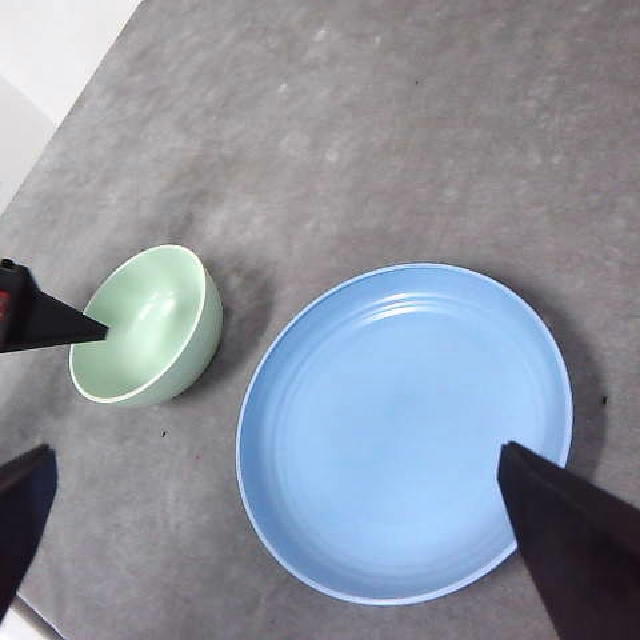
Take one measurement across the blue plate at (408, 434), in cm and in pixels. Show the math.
True size ≈ 19.5 cm
Edge pixels: (309, 586), (493, 279)
Size in the image = √((493 - 309)² + (586 - 279)²) = 358 px
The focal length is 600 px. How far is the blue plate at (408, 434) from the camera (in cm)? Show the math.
Depth = focal length · true size / size in the image = 600 · 19.5 / 358 = 32.7 cm
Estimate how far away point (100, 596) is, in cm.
41.6
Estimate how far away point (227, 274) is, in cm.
51.2
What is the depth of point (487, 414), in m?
0.331
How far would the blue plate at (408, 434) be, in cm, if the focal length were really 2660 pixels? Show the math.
Depth = focal length · true size / size in the image = 2660 · 19.5 / 358 = 144.9 cm
